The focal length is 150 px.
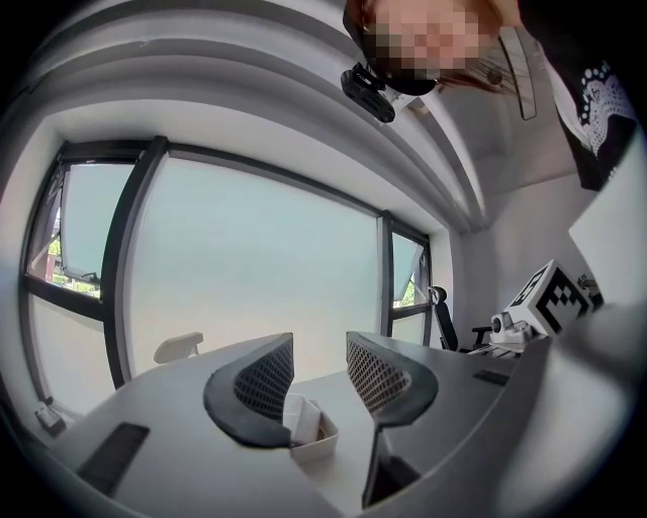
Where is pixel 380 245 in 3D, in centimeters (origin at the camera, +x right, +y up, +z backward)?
(50.3, 11.5, -121.9)

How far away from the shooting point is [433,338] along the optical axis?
4.536 ft

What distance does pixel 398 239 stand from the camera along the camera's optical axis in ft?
4.881

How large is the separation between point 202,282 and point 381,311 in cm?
119.7

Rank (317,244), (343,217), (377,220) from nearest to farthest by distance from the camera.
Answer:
(317,244), (343,217), (377,220)

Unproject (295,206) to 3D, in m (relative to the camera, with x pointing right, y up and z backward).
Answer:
(-0.152, 0.320, -0.896)

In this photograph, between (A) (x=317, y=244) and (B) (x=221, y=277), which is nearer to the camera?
(B) (x=221, y=277)

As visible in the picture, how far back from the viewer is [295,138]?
59.7cm

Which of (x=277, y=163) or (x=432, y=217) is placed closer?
(x=277, y=163)

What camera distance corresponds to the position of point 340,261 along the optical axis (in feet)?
3.364

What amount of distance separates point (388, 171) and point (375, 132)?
257mm

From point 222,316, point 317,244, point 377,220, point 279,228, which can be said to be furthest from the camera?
point 377,220

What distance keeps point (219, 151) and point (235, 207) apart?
0.349 m

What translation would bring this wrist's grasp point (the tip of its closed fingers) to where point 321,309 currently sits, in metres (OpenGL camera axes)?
(0.001, -0.260, -0.811)

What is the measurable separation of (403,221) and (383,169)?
712 mm

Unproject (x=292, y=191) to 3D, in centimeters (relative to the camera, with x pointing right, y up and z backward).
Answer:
(-17.3, 42.0, -89.3)

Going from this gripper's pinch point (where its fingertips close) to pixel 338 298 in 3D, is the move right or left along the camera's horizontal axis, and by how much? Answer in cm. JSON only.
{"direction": "right", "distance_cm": 10.9}

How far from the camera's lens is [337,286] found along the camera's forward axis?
3.263 feet

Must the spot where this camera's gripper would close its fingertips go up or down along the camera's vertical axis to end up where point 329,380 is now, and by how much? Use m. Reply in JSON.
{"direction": "down", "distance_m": 0.385}

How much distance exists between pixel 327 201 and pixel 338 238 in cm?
26.7

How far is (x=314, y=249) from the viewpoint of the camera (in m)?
0.936

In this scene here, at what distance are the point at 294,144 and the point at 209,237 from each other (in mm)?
616

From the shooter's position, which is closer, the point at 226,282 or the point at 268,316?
the point at 226,282

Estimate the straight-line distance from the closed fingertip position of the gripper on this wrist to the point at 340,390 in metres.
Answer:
0.490

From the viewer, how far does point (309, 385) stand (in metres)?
0.426

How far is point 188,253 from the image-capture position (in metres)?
0.585

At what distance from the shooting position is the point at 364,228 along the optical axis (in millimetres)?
1183
